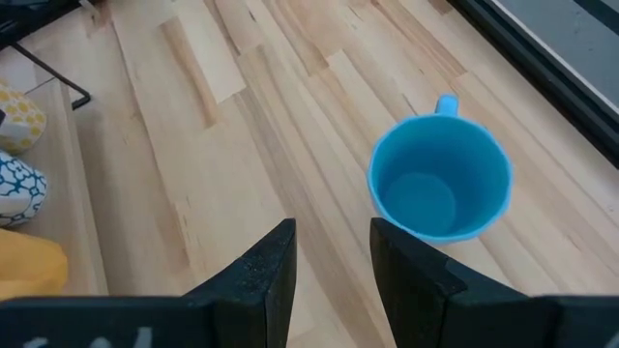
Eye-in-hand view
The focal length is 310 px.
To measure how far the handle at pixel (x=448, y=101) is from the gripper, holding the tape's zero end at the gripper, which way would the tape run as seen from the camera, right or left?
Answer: Right
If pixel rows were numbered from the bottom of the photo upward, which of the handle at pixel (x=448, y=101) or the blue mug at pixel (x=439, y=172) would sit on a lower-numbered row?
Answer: The blue mug
